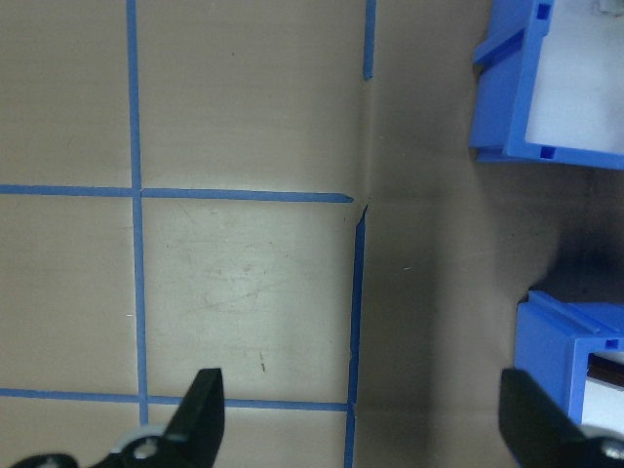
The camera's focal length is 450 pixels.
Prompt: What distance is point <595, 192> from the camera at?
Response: About 466 mm.

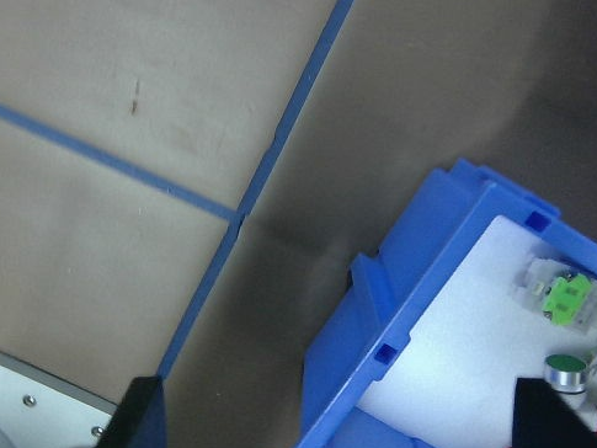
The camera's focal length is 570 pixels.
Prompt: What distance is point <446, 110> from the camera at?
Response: About 387 mm.

